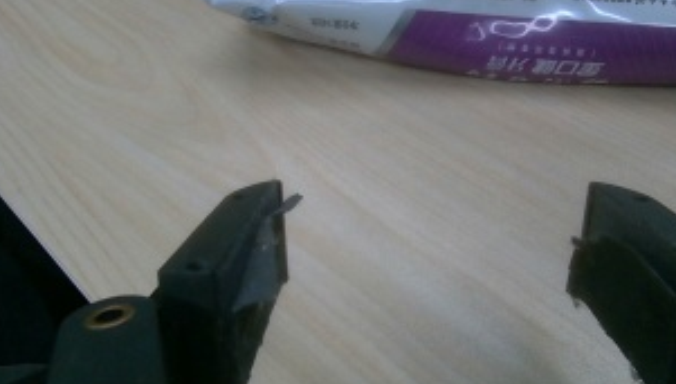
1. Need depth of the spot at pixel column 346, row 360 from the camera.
0.132 metres
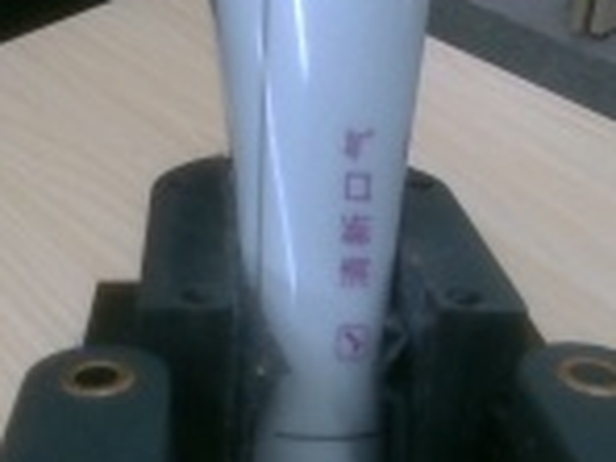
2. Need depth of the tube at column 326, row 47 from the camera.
0.080 metres
